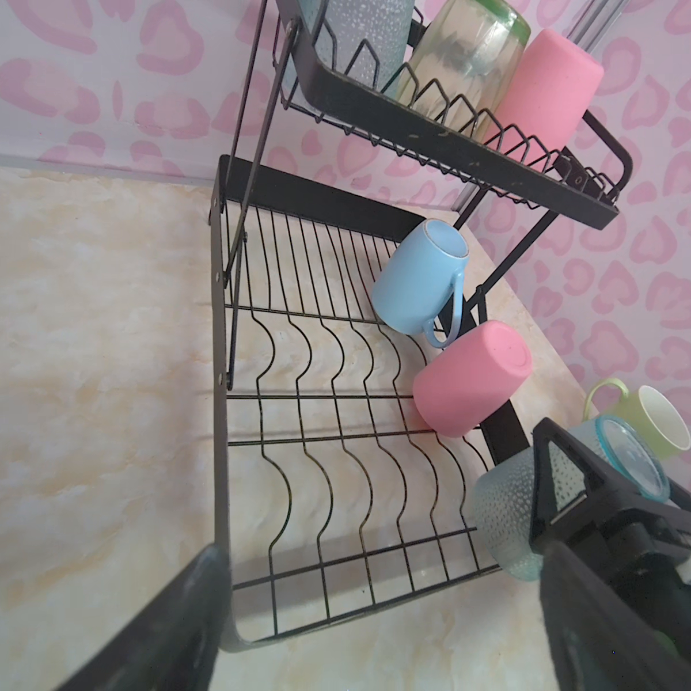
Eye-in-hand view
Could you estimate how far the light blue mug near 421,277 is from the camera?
Approximately 0.404 m

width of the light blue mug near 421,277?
Approximately 0.087 m

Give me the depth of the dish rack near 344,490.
Approximately 0.321 m

